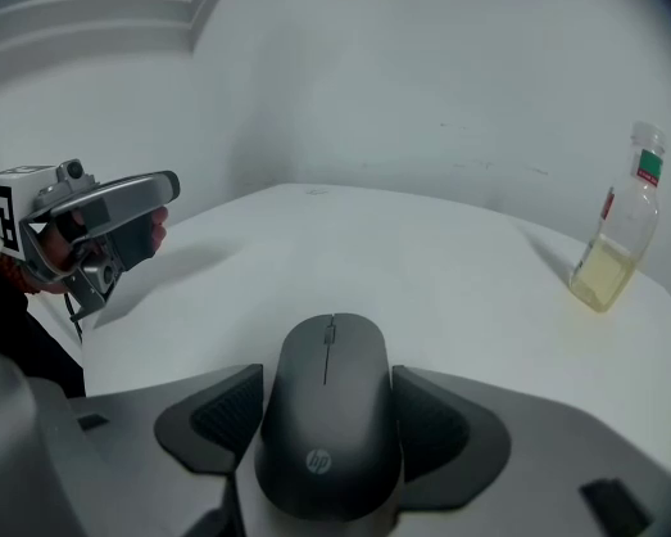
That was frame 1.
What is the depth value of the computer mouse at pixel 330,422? Approximately 6.6 centimeters.
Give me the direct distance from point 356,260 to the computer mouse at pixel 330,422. Approximately 17.2 centimeters.
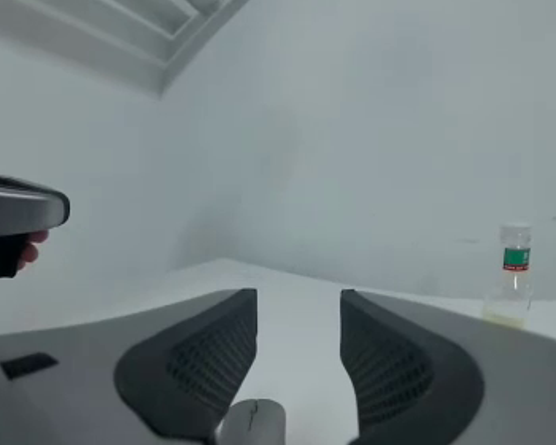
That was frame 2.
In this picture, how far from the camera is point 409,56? Approximately 53.0 centimeters.
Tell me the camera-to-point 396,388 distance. Approximately 7.4 centimeters.
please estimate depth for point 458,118 Approximately 50.7 centimeters.
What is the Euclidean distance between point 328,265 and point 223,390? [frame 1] Approximately 16.4 centimeters.
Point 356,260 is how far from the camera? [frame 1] Approximately 22.0 centimeters.
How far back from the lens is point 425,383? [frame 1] Approximately 6.8 centimeters.
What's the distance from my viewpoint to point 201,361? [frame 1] Approximately 11.4 centimeters.
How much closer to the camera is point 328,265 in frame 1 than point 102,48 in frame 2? 40.7 centimeters.
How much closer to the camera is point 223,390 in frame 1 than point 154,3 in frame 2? 60.5 centimeters.
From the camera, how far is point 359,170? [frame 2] Approximately 65.5 centimeters.
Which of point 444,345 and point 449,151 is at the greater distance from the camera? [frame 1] Point 449,151.
